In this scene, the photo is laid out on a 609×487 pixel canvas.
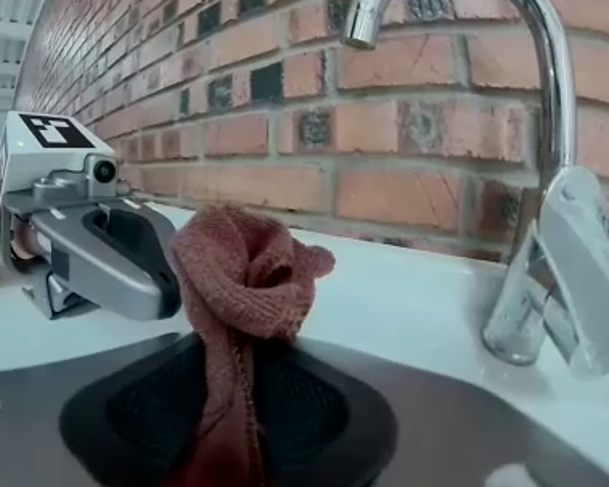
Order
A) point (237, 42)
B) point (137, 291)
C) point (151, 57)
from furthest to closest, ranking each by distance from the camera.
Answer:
point (151, 57), point (237, 42), point (137, 291)

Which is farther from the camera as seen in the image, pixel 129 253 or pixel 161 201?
pixel 161 201

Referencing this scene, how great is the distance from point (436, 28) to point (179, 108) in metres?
0.346

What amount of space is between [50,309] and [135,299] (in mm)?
122

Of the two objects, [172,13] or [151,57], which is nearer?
[172,13]

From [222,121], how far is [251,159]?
7.2 centimetres

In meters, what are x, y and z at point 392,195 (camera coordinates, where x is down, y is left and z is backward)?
(-0.043, -0.083, -0.227)

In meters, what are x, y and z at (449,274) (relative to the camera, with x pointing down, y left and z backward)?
(0.027, -0.121, -0.200)

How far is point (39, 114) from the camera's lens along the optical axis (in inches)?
3.93

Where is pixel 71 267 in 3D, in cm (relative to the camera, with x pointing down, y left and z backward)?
(1.7, 12.2, -9.2)

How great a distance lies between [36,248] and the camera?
4.13 inches

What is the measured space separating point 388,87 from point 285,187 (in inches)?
5.74

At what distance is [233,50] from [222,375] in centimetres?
34.1

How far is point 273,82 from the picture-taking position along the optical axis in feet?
0.784

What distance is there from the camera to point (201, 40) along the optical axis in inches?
10.08

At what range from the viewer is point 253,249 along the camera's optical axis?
9.2 cm

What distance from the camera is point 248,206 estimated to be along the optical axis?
0.296m

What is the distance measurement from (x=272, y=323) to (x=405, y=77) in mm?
232

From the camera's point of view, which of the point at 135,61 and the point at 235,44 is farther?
the point at 135,61

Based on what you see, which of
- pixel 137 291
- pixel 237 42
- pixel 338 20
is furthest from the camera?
pixel 237 42

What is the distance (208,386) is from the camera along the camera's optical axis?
9.6 cm

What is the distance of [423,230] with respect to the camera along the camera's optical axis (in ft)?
0.734

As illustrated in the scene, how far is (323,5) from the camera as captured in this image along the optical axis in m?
0.192
